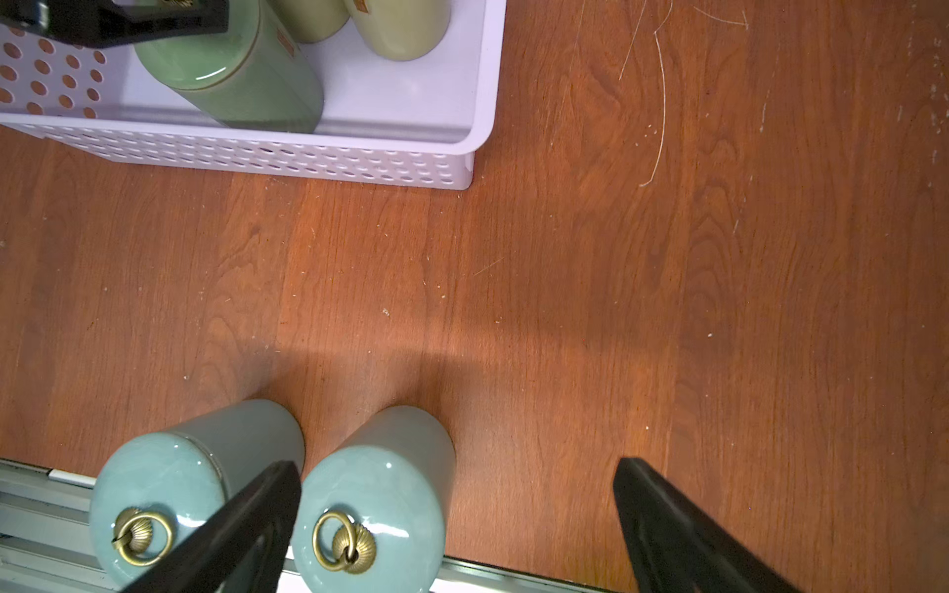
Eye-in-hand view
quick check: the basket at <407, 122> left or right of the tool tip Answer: Left.
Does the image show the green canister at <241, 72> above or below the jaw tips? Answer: Above.
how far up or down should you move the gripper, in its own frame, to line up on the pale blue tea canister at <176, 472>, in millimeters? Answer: 63 mm down.
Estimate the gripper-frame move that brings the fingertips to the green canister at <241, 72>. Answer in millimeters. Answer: 129 mm left, 108 mm up, 162 mm forward.
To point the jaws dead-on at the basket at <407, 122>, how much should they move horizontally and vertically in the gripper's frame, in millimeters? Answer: 44 mm left, 82 mm up.
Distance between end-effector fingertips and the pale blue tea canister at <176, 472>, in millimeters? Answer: 164 mm.
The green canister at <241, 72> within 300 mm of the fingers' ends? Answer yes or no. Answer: Yes.
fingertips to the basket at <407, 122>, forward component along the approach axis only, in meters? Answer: 0.228 m.
